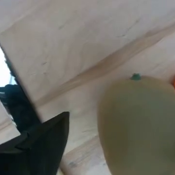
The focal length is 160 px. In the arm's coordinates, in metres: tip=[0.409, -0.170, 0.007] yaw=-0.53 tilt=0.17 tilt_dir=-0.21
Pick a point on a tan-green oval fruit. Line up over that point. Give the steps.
Tan-green oval fruit: at (144, 121)
Where the gripper would land: (120, 116)
Gap right in the image ≈ 0.005 m
Gap up in the image ≈ 0.012 m, after correcting for the viewing angle (in raw pixels, the point is below the landing spot)
Image right, in the arm's axes = (cos(yaw), sin(yaw)) = (cos(-0.53), sin(-0.53)) = (0.863, -0.506)
Image up, in the arm's axes = (-sin(yaw), cos(yaw)) = (0.506, 0.863)
Move = gap right * image right + gap up * image up = 0.005 * (0.863, -0.506) + 0.012 * (0.506, 0.863) = (0.010, 0.008) m
Goal = tip + move = (0.409, -0.170) + (0.010, 0.008) = (0.419, -0.162) m
Length of the move = sqrt(0.010^2 + 0.008^2) = 0.013 m
Already lined up (within 0.02 m)? 0.013 < 0.02, so yes
